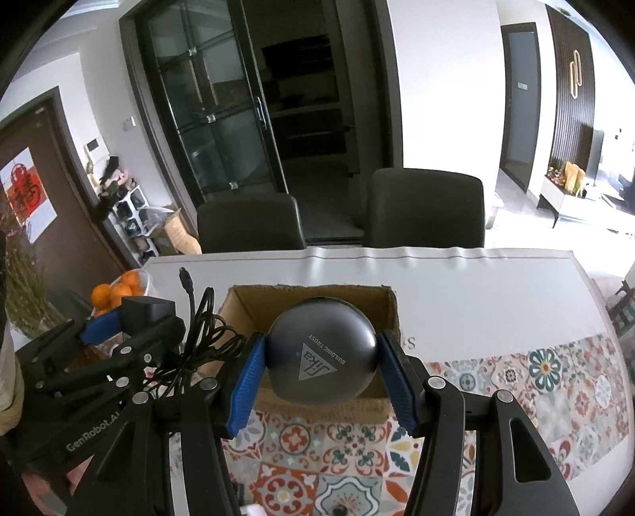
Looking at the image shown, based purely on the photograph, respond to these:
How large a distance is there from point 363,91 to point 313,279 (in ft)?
3.978

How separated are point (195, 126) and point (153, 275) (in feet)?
3.777

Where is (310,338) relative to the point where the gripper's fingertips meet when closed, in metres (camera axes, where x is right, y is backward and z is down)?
(-0.006, 0.027, -0.009)

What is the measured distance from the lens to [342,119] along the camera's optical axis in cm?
127.5

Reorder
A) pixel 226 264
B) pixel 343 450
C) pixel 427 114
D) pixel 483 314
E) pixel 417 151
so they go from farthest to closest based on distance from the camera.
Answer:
pixel 417 151
pixel 427 114
pixel 226 264
pixel 483 314
pixel 343 450

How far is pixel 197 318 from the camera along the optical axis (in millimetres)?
129

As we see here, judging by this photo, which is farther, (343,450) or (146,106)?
(146,106)

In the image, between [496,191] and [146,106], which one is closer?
[146,106]

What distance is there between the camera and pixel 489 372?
1.058 ft

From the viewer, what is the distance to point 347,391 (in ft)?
0.336

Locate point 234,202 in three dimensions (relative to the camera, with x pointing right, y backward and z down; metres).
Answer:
(-0.253, -0.662, -0.206)

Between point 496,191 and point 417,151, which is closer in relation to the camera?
point 417,151

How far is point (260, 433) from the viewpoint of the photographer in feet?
1.062

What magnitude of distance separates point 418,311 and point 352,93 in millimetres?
1299

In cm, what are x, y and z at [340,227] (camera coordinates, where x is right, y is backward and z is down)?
(14.7, -185.3, -35.3)

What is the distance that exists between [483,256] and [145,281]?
90.5cm

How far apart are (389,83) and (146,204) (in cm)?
187.7

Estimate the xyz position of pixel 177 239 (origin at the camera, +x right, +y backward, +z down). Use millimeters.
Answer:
(-1108, -1648, -261)

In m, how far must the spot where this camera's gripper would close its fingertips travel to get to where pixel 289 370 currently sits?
0.031

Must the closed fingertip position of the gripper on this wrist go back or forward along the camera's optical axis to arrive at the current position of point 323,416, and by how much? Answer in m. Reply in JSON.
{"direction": "forward", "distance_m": 0.188}

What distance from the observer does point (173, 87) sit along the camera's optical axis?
100.8 cm

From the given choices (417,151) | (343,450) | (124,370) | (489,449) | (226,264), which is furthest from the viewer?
(417,151)

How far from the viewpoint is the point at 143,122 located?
1.079 m

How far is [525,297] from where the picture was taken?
0.402 metres

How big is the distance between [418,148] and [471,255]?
2.844 feet

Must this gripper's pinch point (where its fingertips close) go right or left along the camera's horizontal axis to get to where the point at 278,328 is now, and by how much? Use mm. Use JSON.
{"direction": "left", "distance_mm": 20}

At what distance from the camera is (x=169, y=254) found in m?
1.701
